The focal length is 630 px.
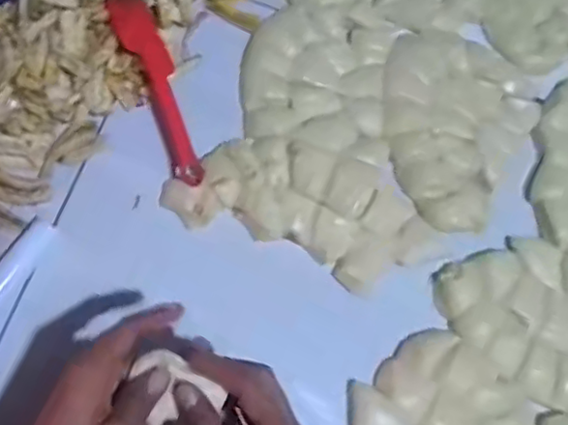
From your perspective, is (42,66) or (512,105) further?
(512,105)

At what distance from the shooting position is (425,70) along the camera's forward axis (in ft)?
2.09

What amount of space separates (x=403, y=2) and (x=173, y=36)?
243 mm

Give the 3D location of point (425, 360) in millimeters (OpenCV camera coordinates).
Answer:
(106, 113, 557)

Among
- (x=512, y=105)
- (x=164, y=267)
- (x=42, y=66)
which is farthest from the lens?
(x=512, y=105)

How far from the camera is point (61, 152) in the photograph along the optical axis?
536 mm

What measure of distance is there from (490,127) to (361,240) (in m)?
0.18

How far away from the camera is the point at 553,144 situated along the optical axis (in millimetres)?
659

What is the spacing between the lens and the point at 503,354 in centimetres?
58.0

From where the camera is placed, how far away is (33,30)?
1.668 ft

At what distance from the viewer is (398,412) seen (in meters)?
0.55

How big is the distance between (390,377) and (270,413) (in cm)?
17.3

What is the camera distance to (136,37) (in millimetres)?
551

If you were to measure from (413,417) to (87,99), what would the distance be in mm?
374

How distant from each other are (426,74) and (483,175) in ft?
0.35

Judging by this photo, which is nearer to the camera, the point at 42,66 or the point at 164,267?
the point at 42,66

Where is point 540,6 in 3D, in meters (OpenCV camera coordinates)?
(0.261, -0.220, 0.691)

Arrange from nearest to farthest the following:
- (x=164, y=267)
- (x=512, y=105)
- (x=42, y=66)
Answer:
(x=42, y=66)
(x=164, y=267)
(x=512, y=105)

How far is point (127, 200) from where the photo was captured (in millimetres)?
561

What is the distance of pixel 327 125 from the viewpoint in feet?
1.97

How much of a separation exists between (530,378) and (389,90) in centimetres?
26.8

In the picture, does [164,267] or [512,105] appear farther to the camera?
[512,105]

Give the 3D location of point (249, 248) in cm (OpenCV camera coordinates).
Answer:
(-3.5, 3.0, 58.3)
